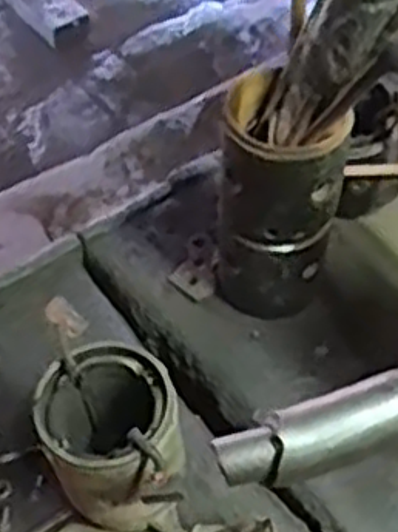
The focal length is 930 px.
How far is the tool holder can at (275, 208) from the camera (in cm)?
64.2
